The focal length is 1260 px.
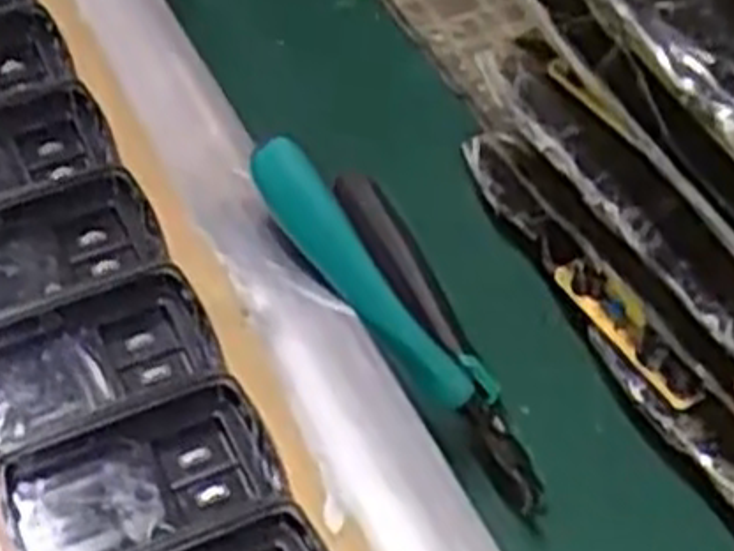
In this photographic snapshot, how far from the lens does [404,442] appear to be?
342 millimetres

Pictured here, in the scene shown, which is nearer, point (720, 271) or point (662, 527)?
point (720, 271)

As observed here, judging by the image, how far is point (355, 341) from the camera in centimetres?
36.4

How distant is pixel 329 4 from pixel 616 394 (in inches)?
8.45

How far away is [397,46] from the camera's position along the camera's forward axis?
1.708 ft

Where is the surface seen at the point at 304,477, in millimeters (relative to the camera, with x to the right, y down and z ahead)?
(-17, 54, 336)

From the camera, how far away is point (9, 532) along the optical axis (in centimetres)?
31.6

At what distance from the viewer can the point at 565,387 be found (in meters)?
0.416

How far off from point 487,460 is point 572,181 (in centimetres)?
8.8

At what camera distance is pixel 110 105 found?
40.8 centimetres

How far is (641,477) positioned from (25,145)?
0.728 feet

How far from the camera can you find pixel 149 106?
42.2 centimetres

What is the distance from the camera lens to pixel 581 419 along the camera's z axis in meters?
0.411

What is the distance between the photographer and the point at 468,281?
470 millimetres

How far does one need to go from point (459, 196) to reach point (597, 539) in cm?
14.7

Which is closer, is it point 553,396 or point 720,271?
point 720,271

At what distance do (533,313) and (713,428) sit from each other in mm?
75

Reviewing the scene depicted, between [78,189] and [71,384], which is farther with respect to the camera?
[78,189]

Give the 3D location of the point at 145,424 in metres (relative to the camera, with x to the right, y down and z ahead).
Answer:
(-0.060, 0.040, 0.336)

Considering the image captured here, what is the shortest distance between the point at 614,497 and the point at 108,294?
168mm

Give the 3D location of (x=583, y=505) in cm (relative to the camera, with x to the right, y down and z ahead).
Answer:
(6.7, 7.2, 39.8)
